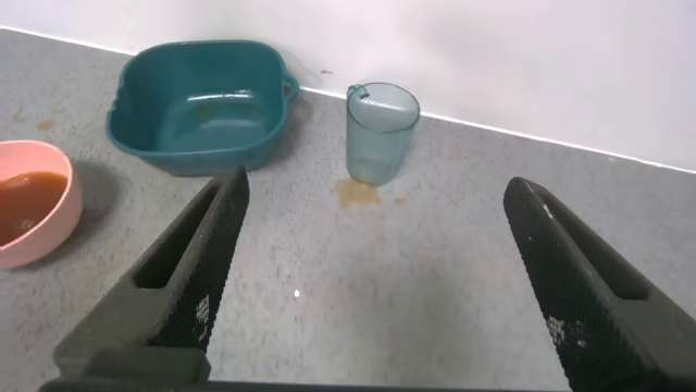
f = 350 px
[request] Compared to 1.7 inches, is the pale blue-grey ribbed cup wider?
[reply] Yep
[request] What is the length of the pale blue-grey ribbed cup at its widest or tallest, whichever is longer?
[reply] 5.0 inches
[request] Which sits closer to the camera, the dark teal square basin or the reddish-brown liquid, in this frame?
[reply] The reddish-brown liquid
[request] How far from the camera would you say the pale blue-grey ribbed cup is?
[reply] 15.0 inches
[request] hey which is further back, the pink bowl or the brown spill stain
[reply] The brown spill stain
